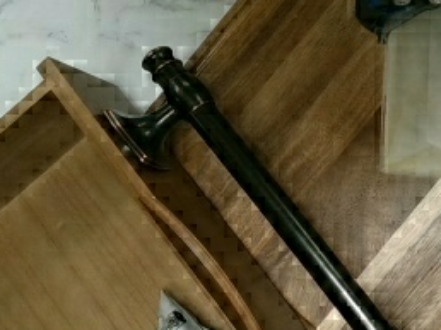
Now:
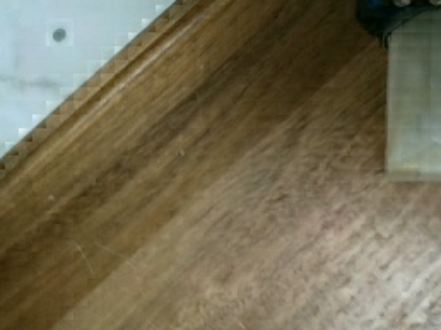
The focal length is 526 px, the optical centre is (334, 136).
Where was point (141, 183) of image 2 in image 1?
[277, 32]
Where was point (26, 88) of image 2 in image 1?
[207, 2]
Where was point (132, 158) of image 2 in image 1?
[271, 21]
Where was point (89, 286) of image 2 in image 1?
[263, 79]
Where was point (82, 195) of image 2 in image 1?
[252, 41]
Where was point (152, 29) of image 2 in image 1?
out of view
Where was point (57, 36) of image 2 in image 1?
out of view
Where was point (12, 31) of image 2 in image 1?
out of view
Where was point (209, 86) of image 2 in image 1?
out of view
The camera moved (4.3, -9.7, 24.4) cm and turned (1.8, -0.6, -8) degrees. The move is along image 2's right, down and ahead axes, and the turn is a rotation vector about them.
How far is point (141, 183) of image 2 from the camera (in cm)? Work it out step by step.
Match in image 1: (277, 32)
Lens distortion: small
Without the rotation = (277, 32) rotated by (-1.8, 0.6, 8) degrees = (297, 43)
Shift in x = 297 - 141 = 156 px
Pixels from centre = 297 - 334 = -37 px
Depth = (focal length * move right - pixels from centre * move ahead) / shift = (526 * 4.3 - (-37) * 24.4) / 156 = (2261.8 - (-902.8)) / 156 = 3164.6 / 156 = 20.3 cm
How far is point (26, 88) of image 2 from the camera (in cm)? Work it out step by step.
Match in image 1: (207, 2)
Lens distortion: small
Without the rotation = (207, 2) rotated by (-1.8, 0.6, 8) degrees = (232, 4)
Shift in x = 232 - 26 = 206 px
Pixels from centre = 232 - 334 = -102 px
Depth = (focal length * move right - pixels from centre * move ahead) / shift = (526 * 4.3 - (-102) * 24.4) / 206 = (2261.8 - (-2488.8)) / 206 = 4750.6 / 206 = 23.1 cm
